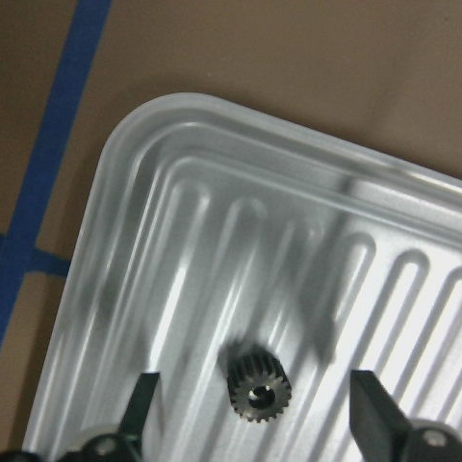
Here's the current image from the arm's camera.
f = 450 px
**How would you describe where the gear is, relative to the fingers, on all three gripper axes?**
0.2 cm right, 0.4 cm up, 0.3 cm back

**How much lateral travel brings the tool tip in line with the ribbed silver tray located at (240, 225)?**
0.5 cm left

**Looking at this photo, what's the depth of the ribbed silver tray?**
Approximately 15.4 cm

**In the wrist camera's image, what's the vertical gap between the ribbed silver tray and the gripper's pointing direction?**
6.0 cm up

